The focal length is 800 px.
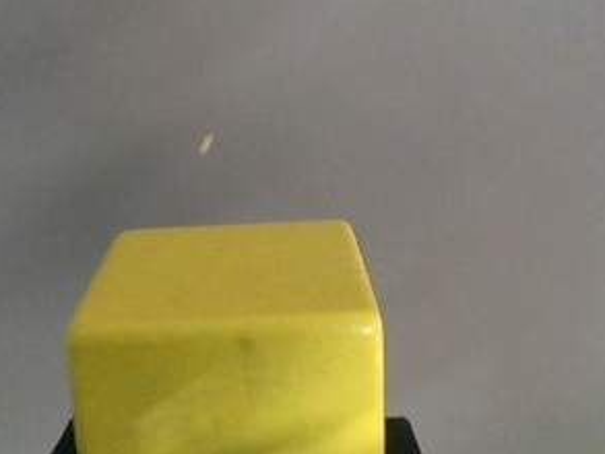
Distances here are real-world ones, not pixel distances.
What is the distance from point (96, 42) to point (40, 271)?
0.121m

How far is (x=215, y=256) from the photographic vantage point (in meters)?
0.149

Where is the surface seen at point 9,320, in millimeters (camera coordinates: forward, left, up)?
(400, 146, -46)

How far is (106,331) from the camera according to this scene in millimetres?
124

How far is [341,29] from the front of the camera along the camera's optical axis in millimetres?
337

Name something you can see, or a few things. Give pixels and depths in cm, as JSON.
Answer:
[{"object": "yellow block", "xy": [228, 403], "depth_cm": 12.6}]

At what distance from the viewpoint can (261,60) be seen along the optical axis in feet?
1.117

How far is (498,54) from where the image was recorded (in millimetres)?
352

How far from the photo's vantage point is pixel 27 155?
352mm

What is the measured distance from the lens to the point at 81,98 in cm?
34.0

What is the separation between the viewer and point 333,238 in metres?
0.157

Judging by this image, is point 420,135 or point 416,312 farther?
point 416,312

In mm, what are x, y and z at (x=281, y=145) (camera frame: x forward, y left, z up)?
(364, 10, 38)

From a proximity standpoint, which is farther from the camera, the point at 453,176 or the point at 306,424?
the point at 453,176

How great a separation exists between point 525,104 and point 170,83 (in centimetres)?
16.2

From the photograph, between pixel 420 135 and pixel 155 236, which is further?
pixel 420 135

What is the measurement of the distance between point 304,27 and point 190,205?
0.100 metres
